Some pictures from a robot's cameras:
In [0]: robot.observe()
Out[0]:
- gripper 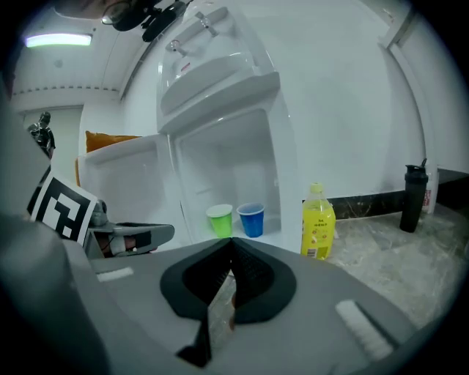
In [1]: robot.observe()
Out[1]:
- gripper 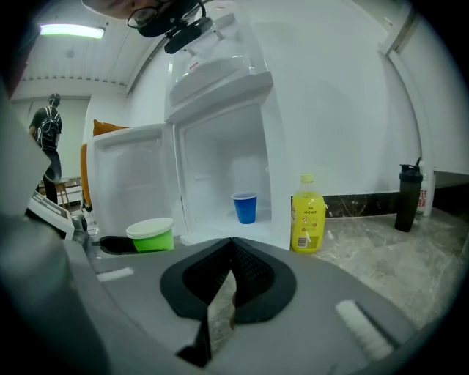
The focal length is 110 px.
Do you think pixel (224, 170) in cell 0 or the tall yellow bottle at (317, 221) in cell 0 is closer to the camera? The tall yellow bottle at (317, 221) in cell 0.
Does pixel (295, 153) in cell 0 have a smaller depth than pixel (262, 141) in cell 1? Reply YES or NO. YES.
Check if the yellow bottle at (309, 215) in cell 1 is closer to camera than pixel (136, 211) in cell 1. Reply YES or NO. YES.
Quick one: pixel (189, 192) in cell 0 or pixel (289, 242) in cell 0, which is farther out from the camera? Pixel (189, 192) in cell 0.
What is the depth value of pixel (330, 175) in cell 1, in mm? 336mm.
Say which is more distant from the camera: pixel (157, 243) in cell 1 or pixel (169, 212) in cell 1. Pixel (169, 212) in cell 1.
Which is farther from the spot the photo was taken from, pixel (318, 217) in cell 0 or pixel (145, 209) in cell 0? Pixel (145, 209) in cell 0.
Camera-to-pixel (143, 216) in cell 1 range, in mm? 283mm.
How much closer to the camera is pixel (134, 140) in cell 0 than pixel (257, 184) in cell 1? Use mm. 143mm.
